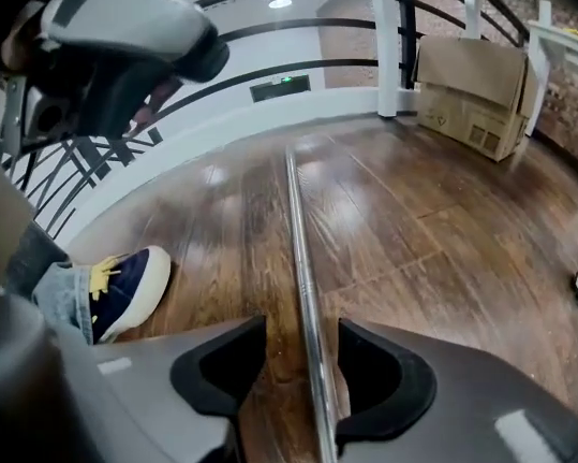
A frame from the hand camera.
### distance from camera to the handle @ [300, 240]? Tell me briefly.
Looks like 192 mm.

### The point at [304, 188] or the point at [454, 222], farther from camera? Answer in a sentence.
The point at [304, 188], it's more distant.

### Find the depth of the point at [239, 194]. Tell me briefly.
Roughly 299 mm from the viewpoint.

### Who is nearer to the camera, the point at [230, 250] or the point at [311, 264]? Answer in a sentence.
The closer one is the point at [311, 264].

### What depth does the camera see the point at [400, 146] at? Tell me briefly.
310 mm or so.

